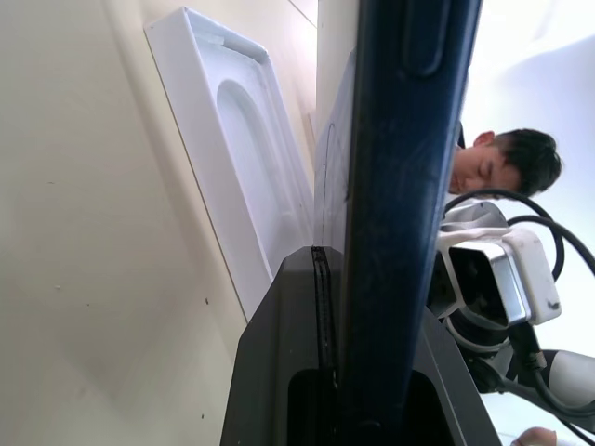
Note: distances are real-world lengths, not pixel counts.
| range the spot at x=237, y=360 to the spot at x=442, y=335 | 3.8cm |
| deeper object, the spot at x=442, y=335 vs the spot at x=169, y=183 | the spot at x=169, y=183 |
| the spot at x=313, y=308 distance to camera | 6.5cm |
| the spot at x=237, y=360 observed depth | 6.2cm |
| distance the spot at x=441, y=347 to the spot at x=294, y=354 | 2.7cm |
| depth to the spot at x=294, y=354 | 5.9cm |
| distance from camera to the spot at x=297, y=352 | 5.9cm |
